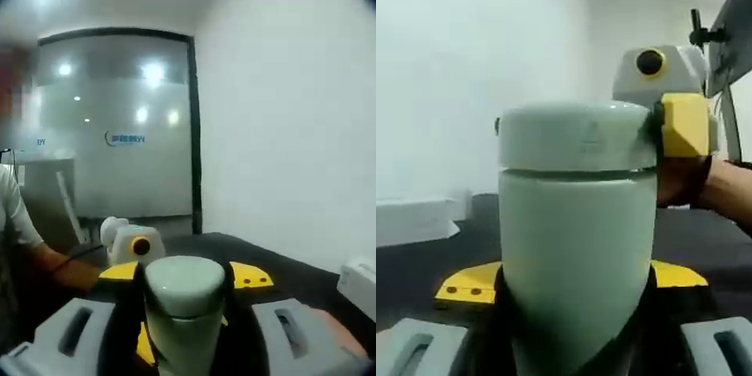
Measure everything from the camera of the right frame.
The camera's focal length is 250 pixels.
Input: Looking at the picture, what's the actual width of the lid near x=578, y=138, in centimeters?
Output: 1.9
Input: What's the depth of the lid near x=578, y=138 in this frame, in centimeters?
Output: 6.8
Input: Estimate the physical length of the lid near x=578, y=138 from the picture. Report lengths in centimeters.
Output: 4.9
